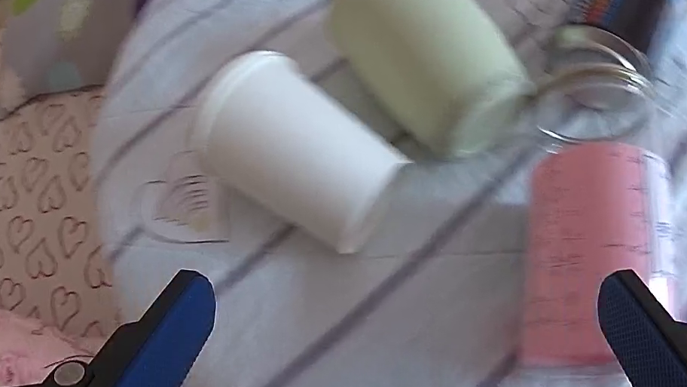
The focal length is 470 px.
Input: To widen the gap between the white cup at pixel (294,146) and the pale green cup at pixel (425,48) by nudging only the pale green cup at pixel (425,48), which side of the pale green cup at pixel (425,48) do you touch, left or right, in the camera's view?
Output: Left
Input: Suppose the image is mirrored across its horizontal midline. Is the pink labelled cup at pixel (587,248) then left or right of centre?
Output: Right
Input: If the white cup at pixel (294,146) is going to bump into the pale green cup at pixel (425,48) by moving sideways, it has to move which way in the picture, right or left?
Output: Right
